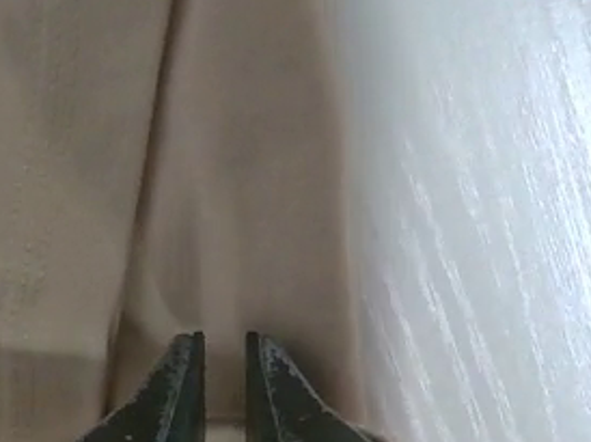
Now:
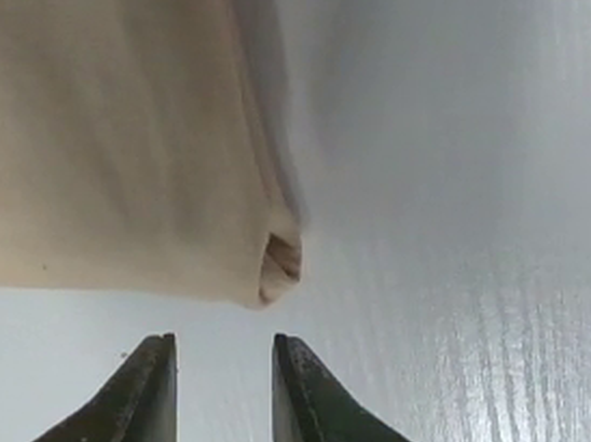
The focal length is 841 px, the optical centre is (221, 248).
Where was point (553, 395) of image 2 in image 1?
out of view
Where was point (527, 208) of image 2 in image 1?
out of view
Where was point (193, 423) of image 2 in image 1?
out of view
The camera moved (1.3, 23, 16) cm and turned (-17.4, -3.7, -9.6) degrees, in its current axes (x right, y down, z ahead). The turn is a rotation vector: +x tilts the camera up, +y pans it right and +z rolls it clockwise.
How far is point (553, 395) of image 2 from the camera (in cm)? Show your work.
Match in image 1: out of view, so can't triangulate
Estimated depth ≈ 18.3 cm
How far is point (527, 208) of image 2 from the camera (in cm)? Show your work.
Match in image 1: out of view, so can't triangulate
Estimated depth ≈ 16.3 cm
